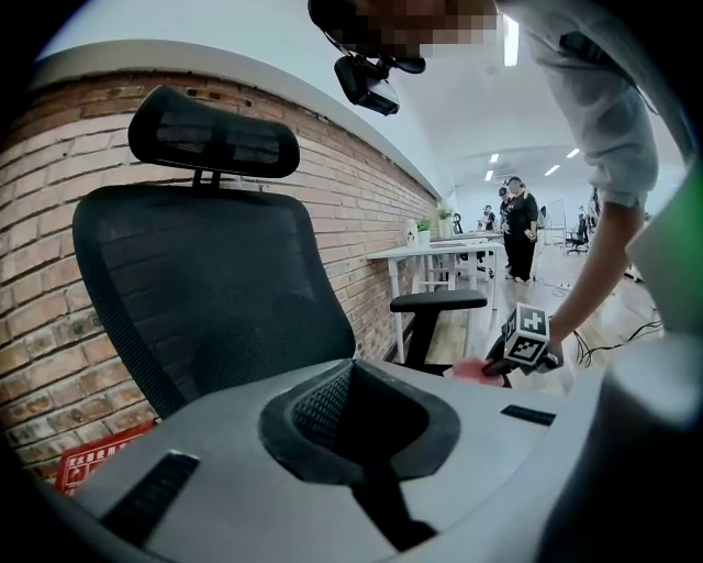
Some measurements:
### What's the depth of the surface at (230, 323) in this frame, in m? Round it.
Approximately 0.26m.

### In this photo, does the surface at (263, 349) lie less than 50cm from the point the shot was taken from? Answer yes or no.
Yes

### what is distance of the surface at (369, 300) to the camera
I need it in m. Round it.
It's roughly 0.86m from the lens.

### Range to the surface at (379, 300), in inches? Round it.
36in, roughly.

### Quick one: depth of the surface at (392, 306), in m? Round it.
0.47m from the camera.

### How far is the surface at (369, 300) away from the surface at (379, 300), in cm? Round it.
They're about 9cm apart.

